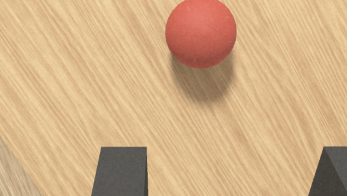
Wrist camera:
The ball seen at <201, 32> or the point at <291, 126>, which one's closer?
ball seen at <201, 32>
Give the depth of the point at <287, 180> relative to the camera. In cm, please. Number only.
27.2
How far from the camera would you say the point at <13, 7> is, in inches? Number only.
9.4
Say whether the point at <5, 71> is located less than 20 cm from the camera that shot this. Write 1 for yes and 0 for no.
0
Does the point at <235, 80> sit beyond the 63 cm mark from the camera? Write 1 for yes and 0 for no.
0
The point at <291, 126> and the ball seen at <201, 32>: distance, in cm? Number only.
10.4
